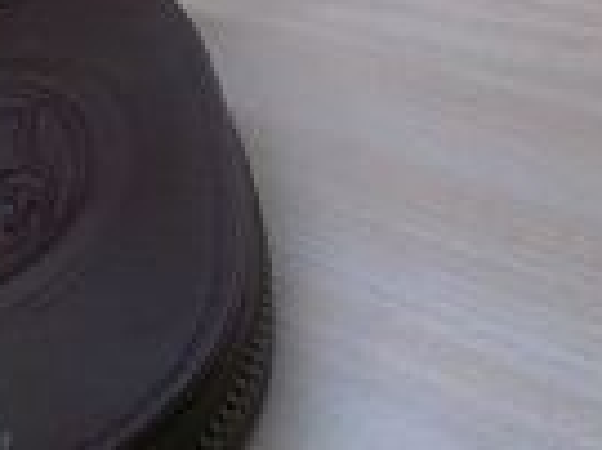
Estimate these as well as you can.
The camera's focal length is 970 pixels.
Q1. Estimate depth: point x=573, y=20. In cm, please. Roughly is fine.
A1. 19 cm

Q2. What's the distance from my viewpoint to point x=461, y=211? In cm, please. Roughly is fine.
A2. 17 cm

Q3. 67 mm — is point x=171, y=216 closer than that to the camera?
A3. no

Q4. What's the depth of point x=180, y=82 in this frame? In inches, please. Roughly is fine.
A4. 6 in

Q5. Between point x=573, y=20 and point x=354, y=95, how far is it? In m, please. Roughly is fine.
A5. 0.04 m

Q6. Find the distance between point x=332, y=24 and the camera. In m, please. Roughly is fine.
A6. 0.20 m

